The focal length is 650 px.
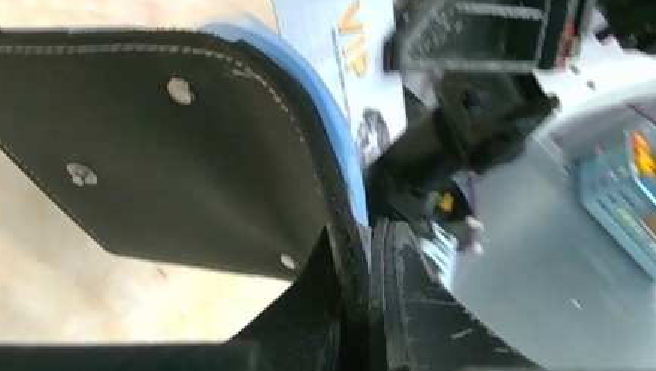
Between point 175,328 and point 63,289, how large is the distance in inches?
2.58

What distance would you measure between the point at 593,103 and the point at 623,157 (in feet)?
1.128

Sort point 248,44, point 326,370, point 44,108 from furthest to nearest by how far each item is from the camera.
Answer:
point 44,108
point 248,44
point 326,370

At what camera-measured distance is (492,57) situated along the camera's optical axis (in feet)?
0.870

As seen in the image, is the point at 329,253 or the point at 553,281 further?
the point at 553,281

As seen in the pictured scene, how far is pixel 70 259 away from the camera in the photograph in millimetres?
354

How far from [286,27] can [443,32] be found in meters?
0.076

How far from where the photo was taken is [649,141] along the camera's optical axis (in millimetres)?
1044

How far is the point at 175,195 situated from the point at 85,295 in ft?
0.686

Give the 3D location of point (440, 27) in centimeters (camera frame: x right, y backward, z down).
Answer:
(4.2, -23.5, -5.9)

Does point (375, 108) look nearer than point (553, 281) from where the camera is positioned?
Yes

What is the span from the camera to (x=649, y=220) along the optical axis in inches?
31.98

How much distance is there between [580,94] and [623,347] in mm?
392

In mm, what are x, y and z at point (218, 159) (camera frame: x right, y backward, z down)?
(-25, -149, -6)

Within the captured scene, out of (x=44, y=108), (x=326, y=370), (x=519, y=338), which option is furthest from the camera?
(x=519, y=338)

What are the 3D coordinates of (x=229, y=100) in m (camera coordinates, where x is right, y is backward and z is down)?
(-0.020, -0.130, -0.017)

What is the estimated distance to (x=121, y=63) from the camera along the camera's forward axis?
0.133 meters

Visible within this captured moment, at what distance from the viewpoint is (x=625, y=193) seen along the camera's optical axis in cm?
80.0

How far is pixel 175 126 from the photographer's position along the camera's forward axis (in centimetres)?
14.5

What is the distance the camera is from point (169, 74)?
0.131m

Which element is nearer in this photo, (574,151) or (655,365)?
(655,365)

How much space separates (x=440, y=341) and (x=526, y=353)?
1.842ft

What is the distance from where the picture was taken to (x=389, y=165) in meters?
0.561
